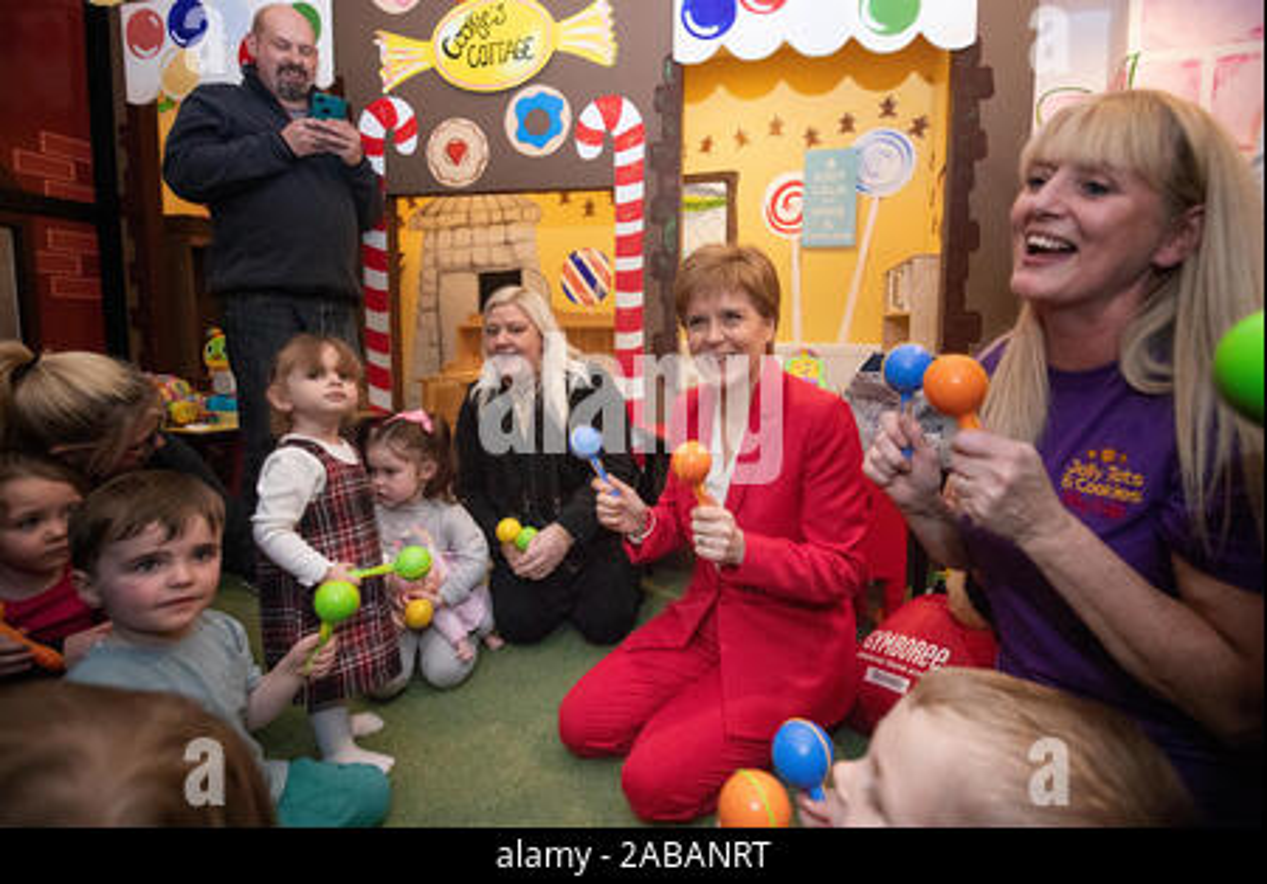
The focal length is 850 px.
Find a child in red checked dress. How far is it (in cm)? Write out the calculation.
Pixel: (322, 539)
Edges: (299, 336), (344, 758)
Span in pixels = sqrt((344 - 299)^2 + (758 - 336)^2) = 424 px
Real span ≈ 81.9 cm
Distance = focal length * real span / span in pixels = 850 * 81.9 / 424 = 164.2 cm
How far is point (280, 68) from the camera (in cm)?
216.6
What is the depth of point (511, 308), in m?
2.24
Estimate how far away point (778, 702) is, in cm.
153.4
